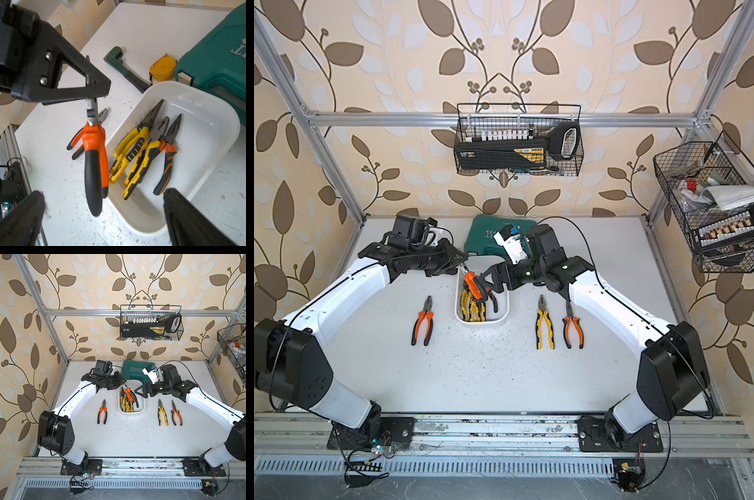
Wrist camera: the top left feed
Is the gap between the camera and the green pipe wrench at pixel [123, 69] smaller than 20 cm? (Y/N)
N

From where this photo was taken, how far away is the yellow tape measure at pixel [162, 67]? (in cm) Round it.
About 36 cm

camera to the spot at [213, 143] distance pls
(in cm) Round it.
About 29 cm

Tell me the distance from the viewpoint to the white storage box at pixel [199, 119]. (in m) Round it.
About 0.31 m

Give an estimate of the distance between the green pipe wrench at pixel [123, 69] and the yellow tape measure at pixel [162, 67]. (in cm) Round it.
About 11 cm

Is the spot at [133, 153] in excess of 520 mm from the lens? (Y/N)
N

